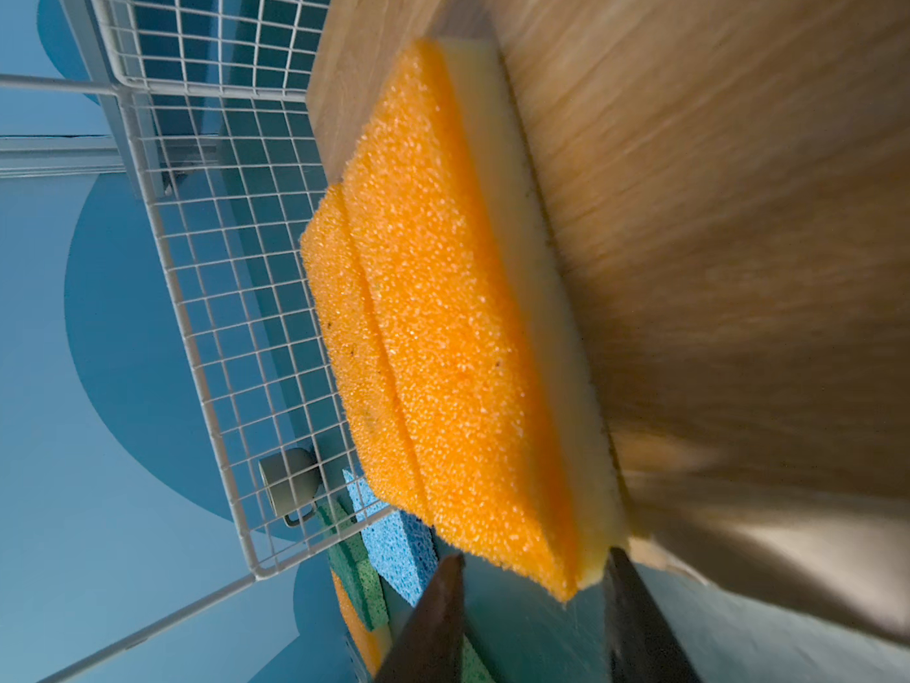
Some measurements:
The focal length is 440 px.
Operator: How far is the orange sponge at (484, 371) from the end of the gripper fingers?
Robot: ~1.8 in
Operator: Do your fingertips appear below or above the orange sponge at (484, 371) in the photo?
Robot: below
